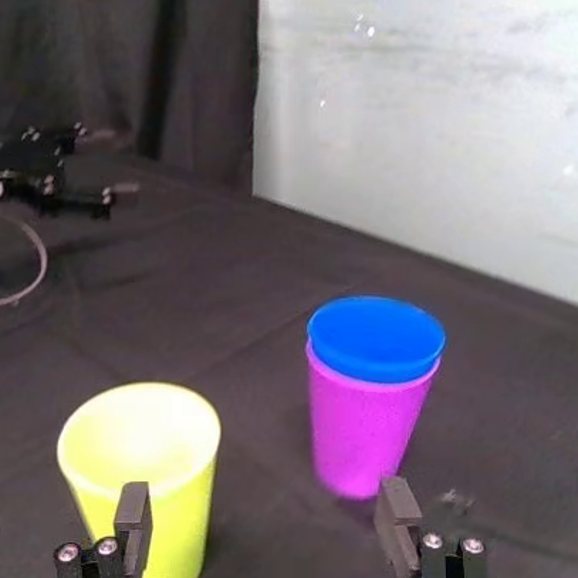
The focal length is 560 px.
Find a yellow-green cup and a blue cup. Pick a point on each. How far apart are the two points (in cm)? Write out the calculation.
Yellow-green cup: at (141, 470), depth: about 25.6 cm
Blue cup: at (378, 337), depth: about 30.4 cm
Gap in the image plane: about 13.5 cm
Depth gap = 30.4 - 25.6 = 4.8 cm
Distance = sqrt(gap in the image plane^2 + depth gap^2) = sqrt(13.5^2 + 4.8^2) = 14.3 cm
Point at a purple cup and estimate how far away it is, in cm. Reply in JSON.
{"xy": [365, 428], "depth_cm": 26.4}
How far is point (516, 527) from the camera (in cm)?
28.2
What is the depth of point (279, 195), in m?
1.07
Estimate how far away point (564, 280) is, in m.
0.72
